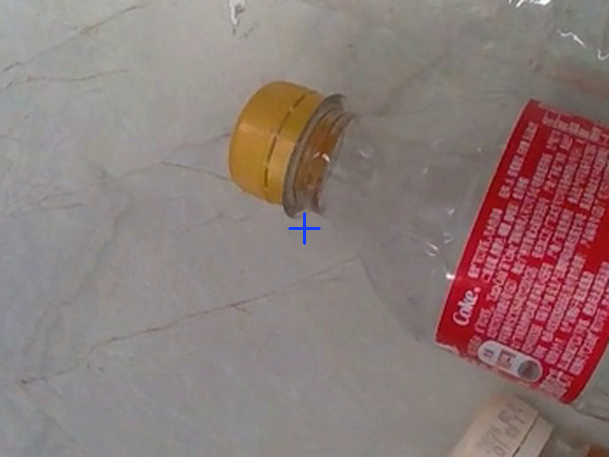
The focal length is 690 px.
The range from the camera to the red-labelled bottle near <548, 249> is 12 centimetres.
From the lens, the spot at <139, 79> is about 22 centimetres away.
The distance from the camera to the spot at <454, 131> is 14 centimetres.
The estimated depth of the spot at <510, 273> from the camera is 13 centimetres.
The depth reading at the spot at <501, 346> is 14 centimetres.
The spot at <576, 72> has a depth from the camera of 14 centimetres.
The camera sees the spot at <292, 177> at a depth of 16 centimetres.
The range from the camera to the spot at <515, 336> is 13 centimetres.
